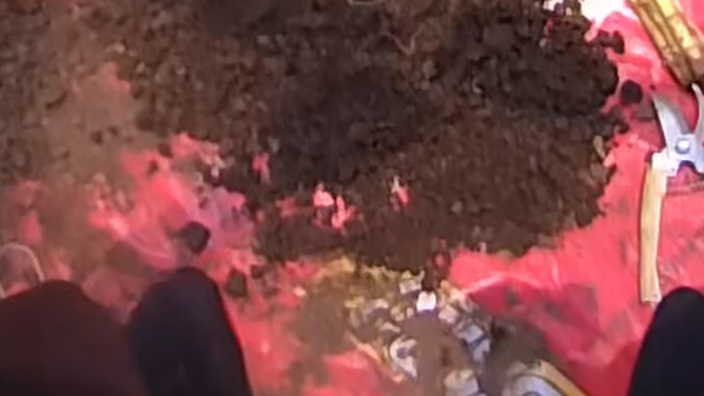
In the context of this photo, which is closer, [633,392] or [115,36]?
[633,392]

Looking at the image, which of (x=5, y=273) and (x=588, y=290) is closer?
(x=588, y=290)

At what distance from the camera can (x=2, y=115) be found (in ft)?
2.580

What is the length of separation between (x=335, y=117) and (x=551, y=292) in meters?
0.210

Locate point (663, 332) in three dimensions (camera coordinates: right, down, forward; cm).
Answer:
(23.2, 10.2, 70.2)

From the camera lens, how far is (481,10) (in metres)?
0.726

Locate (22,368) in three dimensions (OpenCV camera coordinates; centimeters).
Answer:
(-15.9, 8.3, 51.2)

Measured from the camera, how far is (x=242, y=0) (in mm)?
755

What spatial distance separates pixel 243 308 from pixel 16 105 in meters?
0.234

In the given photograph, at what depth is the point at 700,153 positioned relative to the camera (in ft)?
2.315

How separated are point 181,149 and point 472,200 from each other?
0.230 metres

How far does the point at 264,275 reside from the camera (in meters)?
0.758

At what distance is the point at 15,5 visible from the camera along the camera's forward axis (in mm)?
802

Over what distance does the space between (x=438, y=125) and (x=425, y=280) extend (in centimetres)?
11.8

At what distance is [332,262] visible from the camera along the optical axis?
74.8cm

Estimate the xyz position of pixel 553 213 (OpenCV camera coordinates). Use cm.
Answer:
(15.2, 1.2, 72.0)

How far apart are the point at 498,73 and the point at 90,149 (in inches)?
12.57

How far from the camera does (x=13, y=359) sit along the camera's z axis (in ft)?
1.678

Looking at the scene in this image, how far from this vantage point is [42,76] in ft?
2.590

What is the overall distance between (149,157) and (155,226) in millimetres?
53
